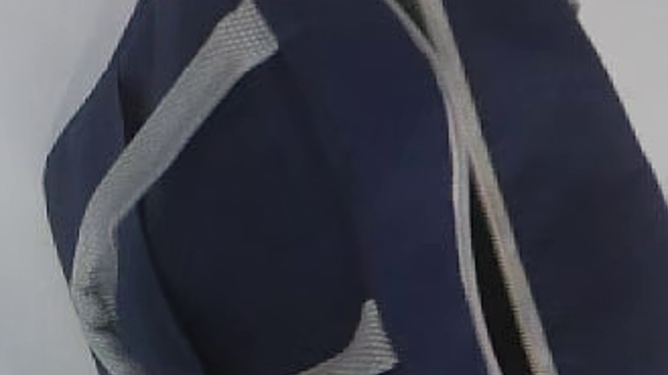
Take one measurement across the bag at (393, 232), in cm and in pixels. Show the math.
Real size: about 20.6 cm
Edges: (92, 347), (635, 141)
Apparent size = sqrt((635 - 92)^2 + (347 - 141)^2) = 581 px
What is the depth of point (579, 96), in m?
0.336
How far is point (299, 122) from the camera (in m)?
0.295
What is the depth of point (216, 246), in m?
0.342
